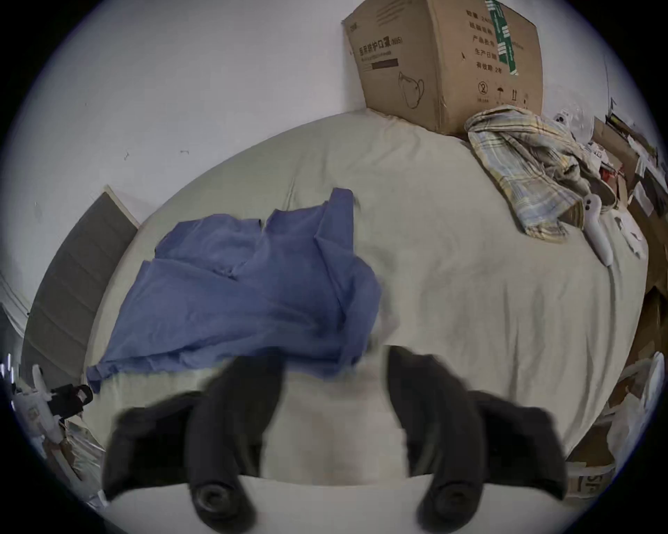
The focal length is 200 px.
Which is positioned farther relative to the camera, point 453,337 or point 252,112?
point 252,112

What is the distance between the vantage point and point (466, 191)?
236mm

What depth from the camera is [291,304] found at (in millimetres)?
214

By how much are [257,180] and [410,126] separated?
45.2 cm

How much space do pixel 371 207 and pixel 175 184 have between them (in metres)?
1.120

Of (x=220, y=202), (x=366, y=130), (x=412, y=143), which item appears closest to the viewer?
(x=412, y=143)

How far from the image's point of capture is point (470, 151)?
304 millimetres

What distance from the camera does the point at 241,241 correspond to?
30.1 centimetres

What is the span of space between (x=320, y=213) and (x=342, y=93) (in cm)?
86.5

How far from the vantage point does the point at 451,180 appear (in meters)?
0.258

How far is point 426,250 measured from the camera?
0.650 ft

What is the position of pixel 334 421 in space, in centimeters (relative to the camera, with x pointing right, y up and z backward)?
(0.1, -12.0, -12.4)

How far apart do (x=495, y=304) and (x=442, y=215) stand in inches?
5.04

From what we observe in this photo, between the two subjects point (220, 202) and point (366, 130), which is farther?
point (366, 130)

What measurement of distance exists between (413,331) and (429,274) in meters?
0.061

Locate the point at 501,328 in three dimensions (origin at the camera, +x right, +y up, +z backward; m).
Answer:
(0.147, -0.054, -0.127)

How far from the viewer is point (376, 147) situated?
1.256 feet

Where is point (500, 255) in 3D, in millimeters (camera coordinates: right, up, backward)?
(184, 13, -167)

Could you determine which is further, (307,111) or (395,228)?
(307,111)

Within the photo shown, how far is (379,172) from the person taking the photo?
0.314 metres

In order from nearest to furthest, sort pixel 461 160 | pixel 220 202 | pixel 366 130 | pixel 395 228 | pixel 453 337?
pixel 453 337
pixel 395 228
pixel 461 160
pixel 220 202
pixel 366 130

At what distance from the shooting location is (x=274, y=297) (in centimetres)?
22.5

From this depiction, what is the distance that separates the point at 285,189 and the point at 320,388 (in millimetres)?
343
